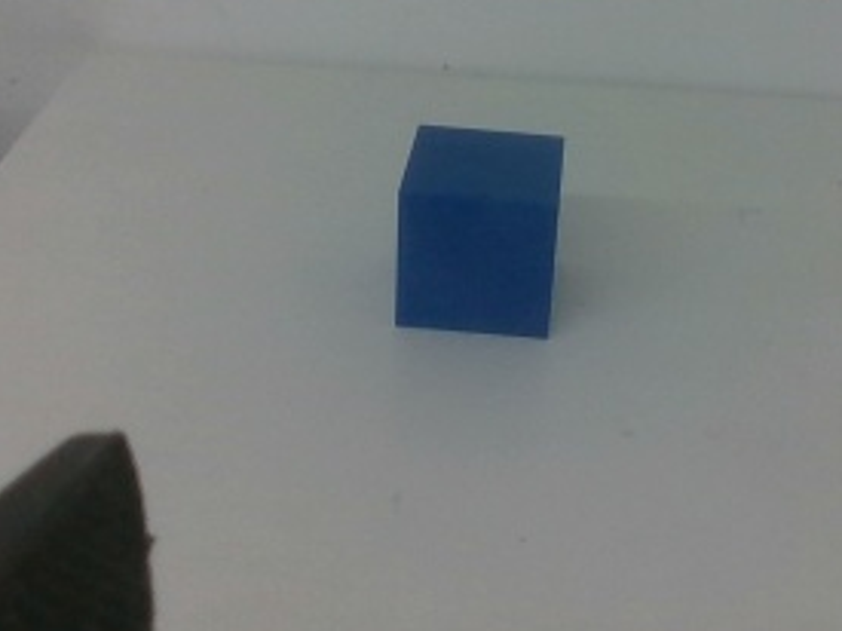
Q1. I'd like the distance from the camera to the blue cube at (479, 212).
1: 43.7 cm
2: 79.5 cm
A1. 1

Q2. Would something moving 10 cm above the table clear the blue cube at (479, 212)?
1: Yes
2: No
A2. 1

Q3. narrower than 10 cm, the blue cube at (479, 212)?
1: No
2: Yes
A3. 2

